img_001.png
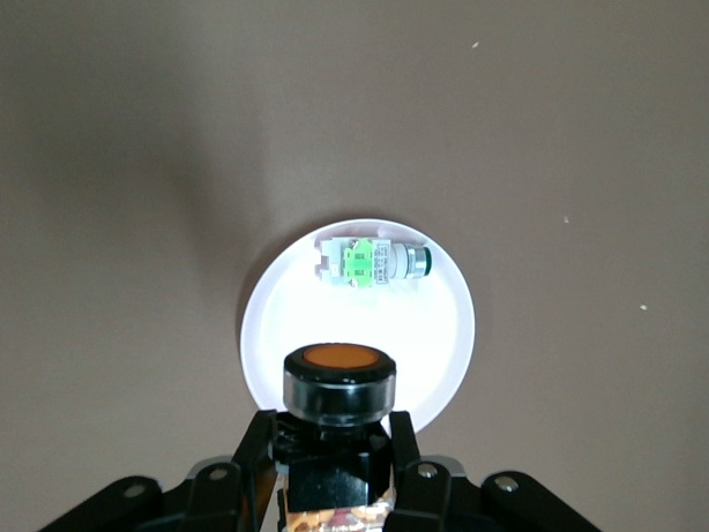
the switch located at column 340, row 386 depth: 125 millimetres.
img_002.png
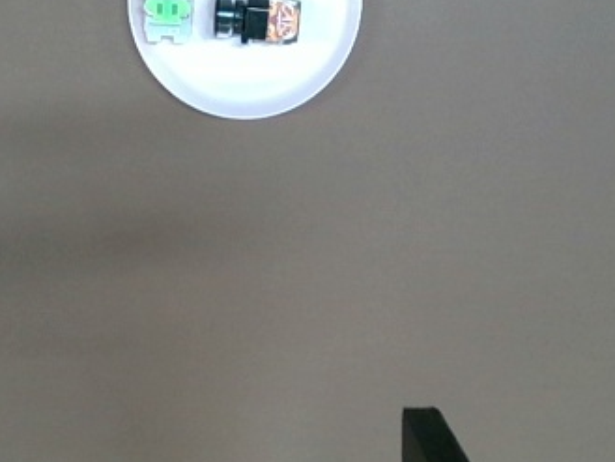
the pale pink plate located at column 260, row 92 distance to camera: 586 millimetres.
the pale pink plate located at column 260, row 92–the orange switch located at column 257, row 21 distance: 61 millimetres.
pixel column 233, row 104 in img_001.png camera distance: 309 millimetres.
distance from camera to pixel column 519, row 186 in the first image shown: 371 millimetres.
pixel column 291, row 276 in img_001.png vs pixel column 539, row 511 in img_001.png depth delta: 233 millimetres.
